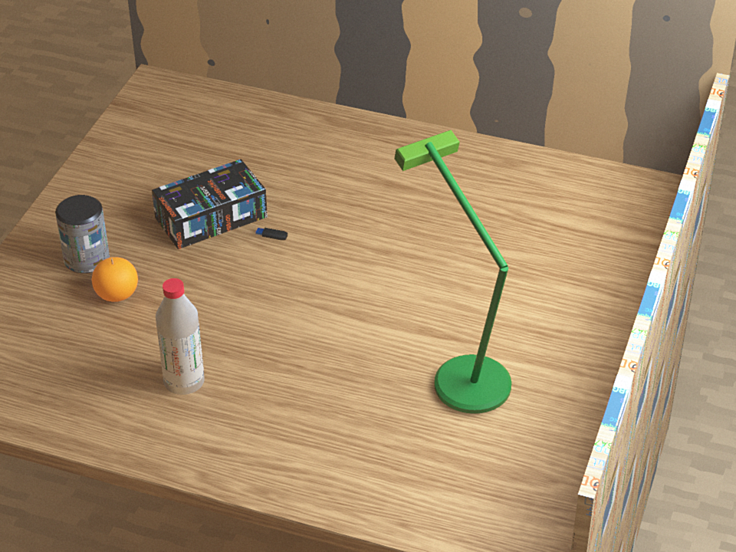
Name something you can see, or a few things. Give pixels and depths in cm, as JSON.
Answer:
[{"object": "can", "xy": [82, 233], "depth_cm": 258.7}, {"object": "USB stick", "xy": [272, 233], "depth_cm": 270.3}]

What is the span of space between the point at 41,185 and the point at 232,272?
1324mm

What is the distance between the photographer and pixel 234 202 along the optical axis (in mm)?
2688

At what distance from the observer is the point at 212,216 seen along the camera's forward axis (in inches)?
105.65

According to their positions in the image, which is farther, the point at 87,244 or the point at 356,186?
the point at 356,186

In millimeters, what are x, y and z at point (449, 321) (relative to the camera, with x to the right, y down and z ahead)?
(127, 71, 2561)

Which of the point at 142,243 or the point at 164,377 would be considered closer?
the point at 164,377

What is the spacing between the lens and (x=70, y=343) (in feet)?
8.30

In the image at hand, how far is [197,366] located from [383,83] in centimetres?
73.6

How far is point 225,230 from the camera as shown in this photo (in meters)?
2.72

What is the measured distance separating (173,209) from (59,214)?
0.19 meters

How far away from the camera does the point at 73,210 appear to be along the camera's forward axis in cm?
259.4

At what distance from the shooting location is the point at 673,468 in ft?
10.45

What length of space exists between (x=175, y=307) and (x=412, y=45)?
750 millimetres

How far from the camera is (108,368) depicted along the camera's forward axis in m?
2.49

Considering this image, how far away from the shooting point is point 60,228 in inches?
102.16

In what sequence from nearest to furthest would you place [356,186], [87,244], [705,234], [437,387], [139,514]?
[437,387] → [87,244] → [356,186] → [139,514] → [705,234]

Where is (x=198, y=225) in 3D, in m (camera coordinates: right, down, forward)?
(-0.276, -0.082, 2.680)
